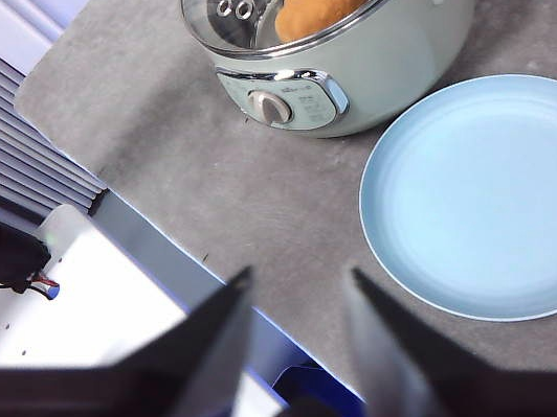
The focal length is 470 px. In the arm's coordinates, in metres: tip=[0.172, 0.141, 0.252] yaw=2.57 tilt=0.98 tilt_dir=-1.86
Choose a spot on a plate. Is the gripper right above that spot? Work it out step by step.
Plate: pixel (493, 190)
Where the gripper would land: (431, 398)
Offset right in the image ≈ 0.069 m
Offset up in the image ≈ 0.144 m
Image right, in the arm's axes = (cos(yaw), sin(yaw)) = (cos(2.57), sin(2.57)) = (-0.841, 0.541)
Image up, in the arm's axes = (-sin(yaw), cos(yaw)) = (-0.541, -0.841)
Move = offset right × image right + offset up × image up = 0.069 × (-0.841, 0.541) + 0.144 × (-0.541, -0.841) = (-0.136, -0.084) m
New position = tip + move = (0.172, 0.141) + (-0.136, -0.084) = (0.036, 0.057) m
Distance to move = √((-0.136)² + (-0.084)²) = 0.160 m
Lined up (within 0.02 m)? 0.160 ≥ 0.02, so no
